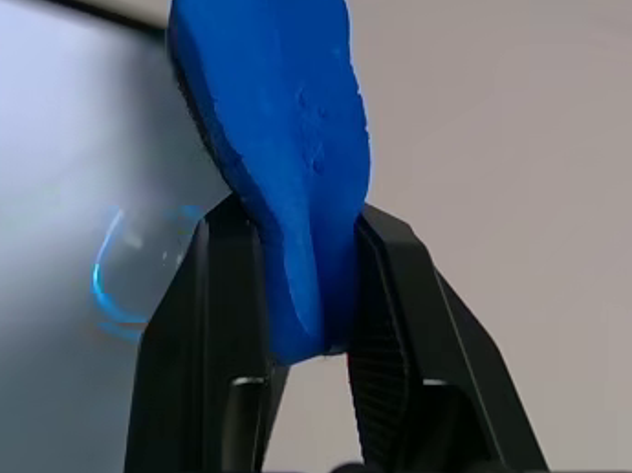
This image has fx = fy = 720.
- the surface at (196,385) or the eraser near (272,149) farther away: the eraser near (272,149)
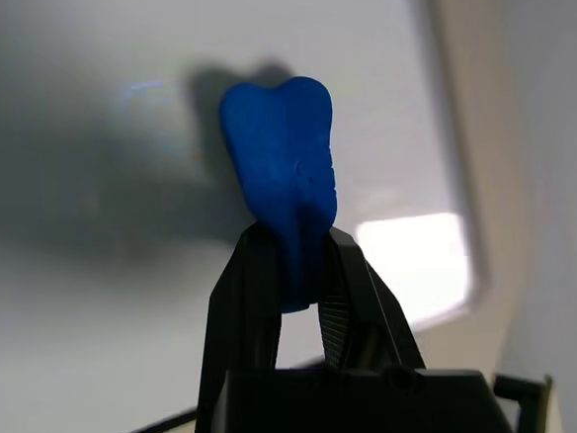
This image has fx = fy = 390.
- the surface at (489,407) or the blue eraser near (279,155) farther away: the blue eraser near (279,155)
